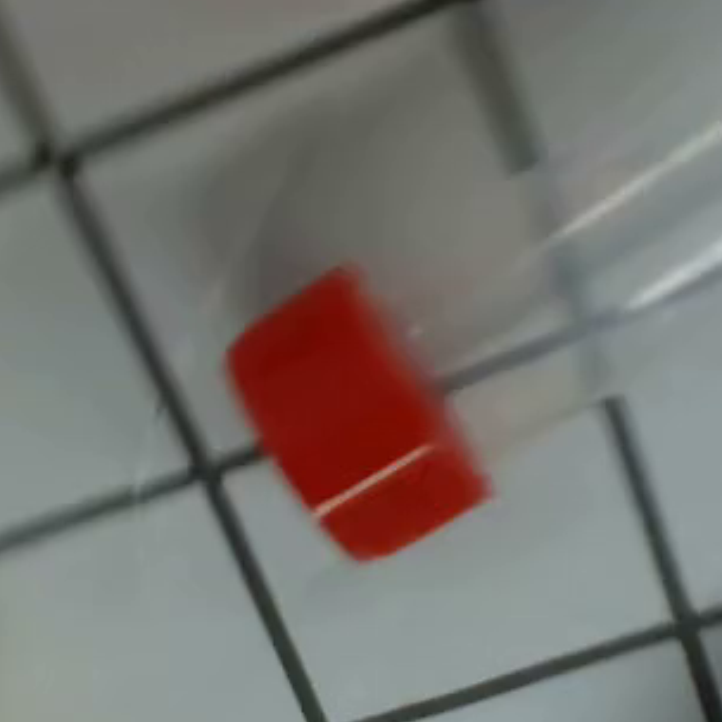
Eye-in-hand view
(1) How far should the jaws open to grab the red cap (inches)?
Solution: 0.7
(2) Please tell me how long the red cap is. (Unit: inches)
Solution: 1.2
